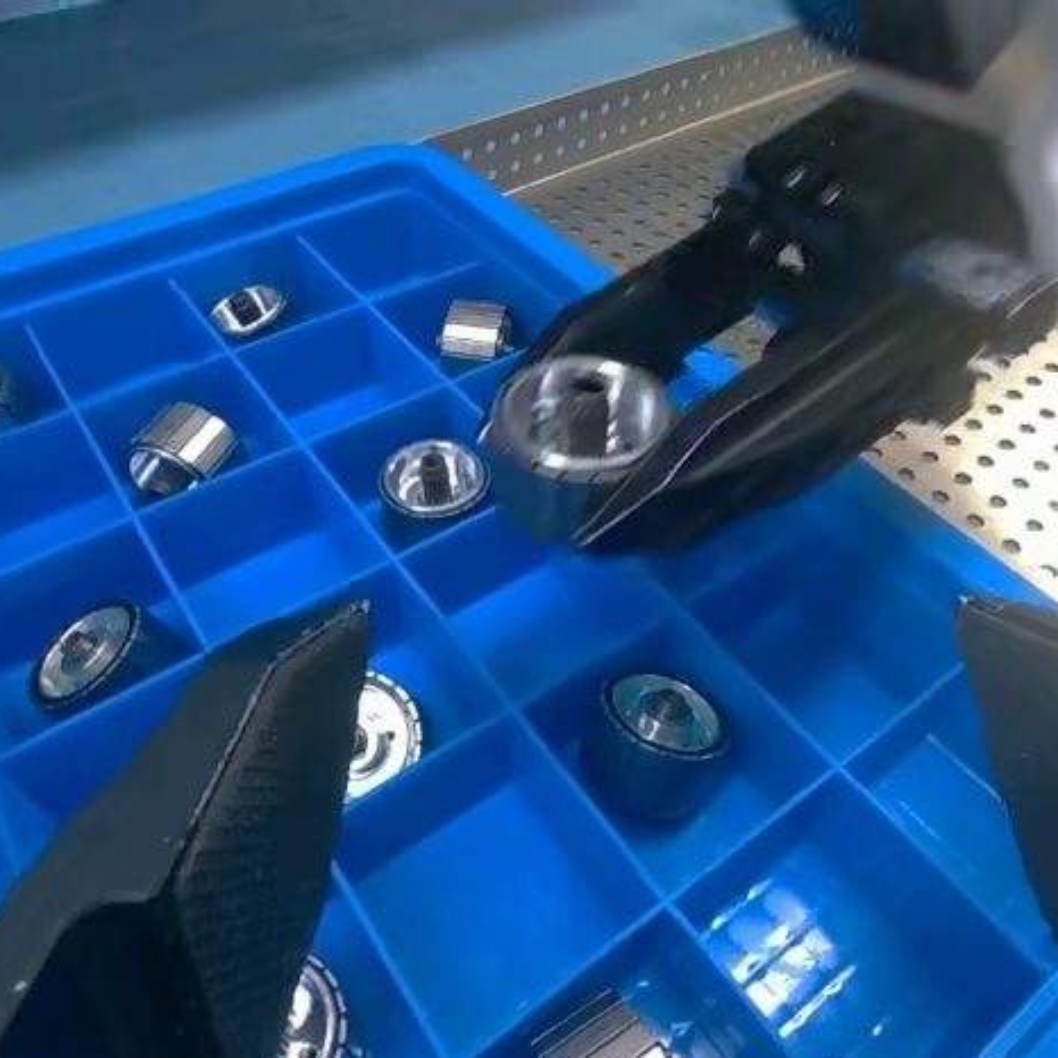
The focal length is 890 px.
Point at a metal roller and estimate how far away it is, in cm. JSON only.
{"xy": [182, 448], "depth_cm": 27.0}
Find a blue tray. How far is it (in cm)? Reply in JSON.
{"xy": [836, 929], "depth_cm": 21.1}
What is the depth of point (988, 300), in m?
0.159
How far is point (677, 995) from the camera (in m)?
0.196
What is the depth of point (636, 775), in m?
0.214
